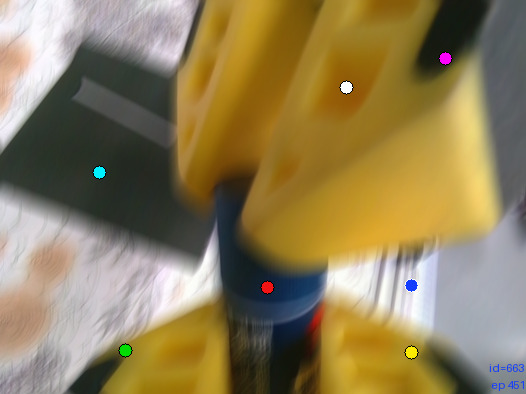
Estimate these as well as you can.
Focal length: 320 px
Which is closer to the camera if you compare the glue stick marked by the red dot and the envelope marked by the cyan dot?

The glue stick.

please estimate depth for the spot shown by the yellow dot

0.062m.

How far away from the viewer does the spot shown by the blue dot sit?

0.446m.

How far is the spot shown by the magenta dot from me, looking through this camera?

0.034m.

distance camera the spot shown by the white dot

0.049m.

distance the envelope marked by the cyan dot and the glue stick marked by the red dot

0.252m.

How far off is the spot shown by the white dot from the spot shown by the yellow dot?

0.051m.

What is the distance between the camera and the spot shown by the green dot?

0.066m.

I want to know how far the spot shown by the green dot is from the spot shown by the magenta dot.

0.074m.

